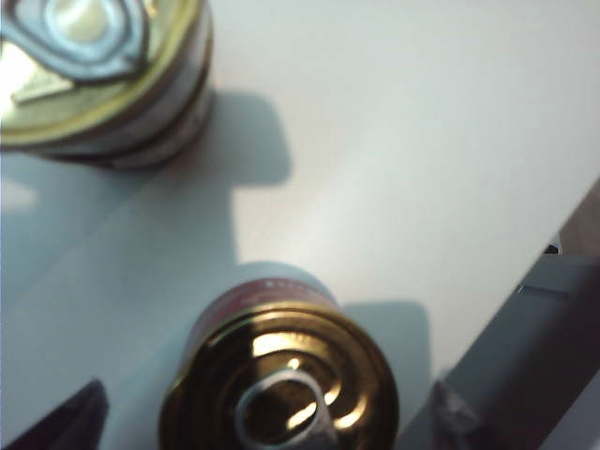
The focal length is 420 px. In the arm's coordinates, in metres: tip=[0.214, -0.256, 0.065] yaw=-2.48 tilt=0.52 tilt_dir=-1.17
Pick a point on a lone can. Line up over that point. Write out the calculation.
Lone can: at (281, 380)
Where the gripper would land: (266, 394)
Error right in the picture ≈ 0.002 m
Error up in the picture ≈ 0.003 m
Picture right, in the arm's axes = (cos(yaw), sin(yaw)) = (cos(-2.48), sin(-2.48)) = (-0.789, -0.614)
Picture up, in the arm's axes = (-sin(yaw), cos(yaw)) = (0.614, -0.789)
Move = error right · picture right + error up · picture up = 0.002 · (-0.789, -0.614) + 0.003 · (0.614, -0.789) = (0.000, -0.004) m
Target = tip + move = (0.214, -0.256) + (0.000, -0.004) = (0.214, -0.260) m
Distance to move = √(0.000² + (-0.004)²) = 0.004 m
Lined up already (within 0.02 m)? 0.004 < 0.02, so yes
